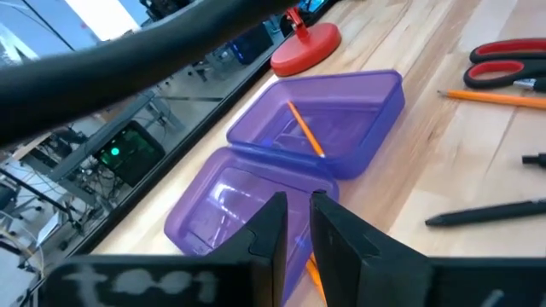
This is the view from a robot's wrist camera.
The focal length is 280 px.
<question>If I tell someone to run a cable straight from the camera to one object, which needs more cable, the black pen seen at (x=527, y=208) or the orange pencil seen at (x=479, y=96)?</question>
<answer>The orange pencil.</answer>
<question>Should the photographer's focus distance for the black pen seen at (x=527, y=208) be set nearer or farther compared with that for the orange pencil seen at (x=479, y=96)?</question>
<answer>Nearer.</answer>
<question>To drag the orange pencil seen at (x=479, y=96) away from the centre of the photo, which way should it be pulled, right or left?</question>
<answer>Right.</answer>
